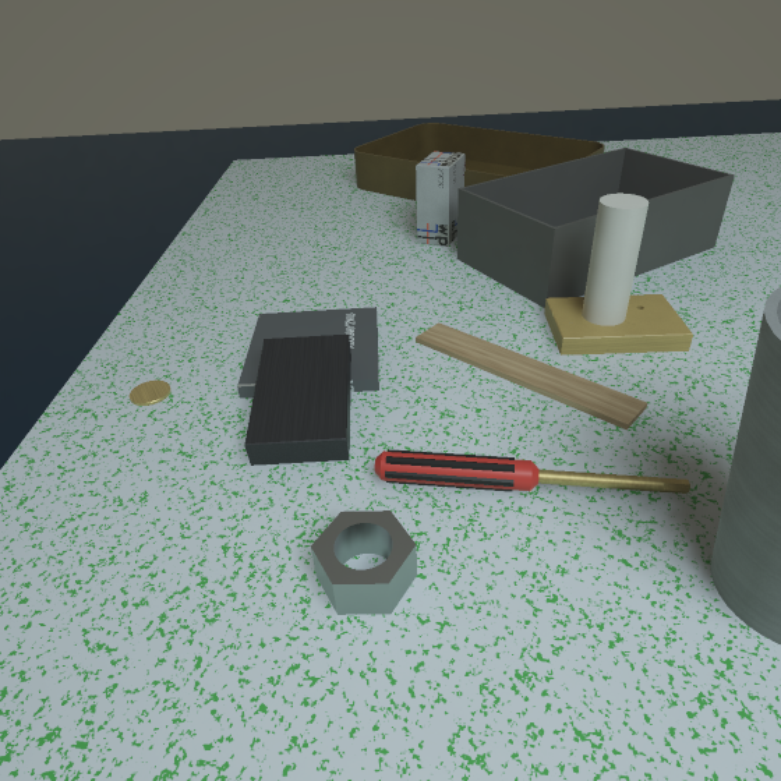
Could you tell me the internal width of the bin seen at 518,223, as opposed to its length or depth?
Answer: 9.0 centimeters
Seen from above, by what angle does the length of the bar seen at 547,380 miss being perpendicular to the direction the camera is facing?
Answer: 42 deg
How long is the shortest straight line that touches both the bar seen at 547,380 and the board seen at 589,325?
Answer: 1.7 centimeters
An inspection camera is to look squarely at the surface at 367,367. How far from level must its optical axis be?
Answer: 90 deg
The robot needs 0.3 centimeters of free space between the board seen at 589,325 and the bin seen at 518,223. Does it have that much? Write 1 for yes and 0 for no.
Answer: 1
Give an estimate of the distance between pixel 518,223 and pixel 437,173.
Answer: 9.3 centimeters
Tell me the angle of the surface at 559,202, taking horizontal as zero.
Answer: 90 deg
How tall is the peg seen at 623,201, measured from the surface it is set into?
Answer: 6.6 centimeters
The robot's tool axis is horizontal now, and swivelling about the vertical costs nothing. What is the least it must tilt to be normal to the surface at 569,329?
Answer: 89 deg
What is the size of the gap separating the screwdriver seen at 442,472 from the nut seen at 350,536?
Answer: 2.7 centimeters
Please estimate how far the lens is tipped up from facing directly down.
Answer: 54 deg
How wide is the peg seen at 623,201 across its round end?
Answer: 2.4 centimeters
